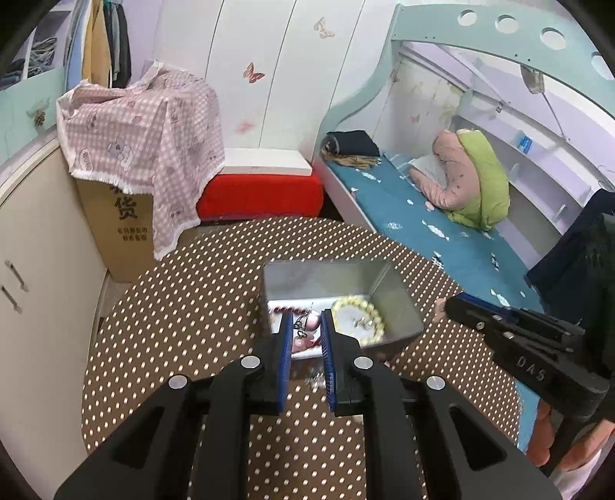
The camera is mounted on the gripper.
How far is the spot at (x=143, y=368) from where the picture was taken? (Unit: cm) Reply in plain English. Looking through the camera, the spot at (x=143, y=368) is about 17.3 cm away.
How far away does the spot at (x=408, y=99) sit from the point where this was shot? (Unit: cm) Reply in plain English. In camera coordinates, the spot at (x=408, y=99) has a depth of 136.7 cm.
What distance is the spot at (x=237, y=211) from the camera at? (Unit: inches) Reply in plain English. Seen from the camera, the spot at (x=237, y=211) lies at a depth of 51.4 in.
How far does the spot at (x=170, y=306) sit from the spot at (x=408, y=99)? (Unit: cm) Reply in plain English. The segment joining the spot at (x=408, y=99) and the spot at (x=170, y=306) has a length of 190.0 cm.
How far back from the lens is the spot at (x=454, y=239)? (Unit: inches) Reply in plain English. Relative to the camera, the spot at (x=454, y=239) sits at a depth of 43.0 in.
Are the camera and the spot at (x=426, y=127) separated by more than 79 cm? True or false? true
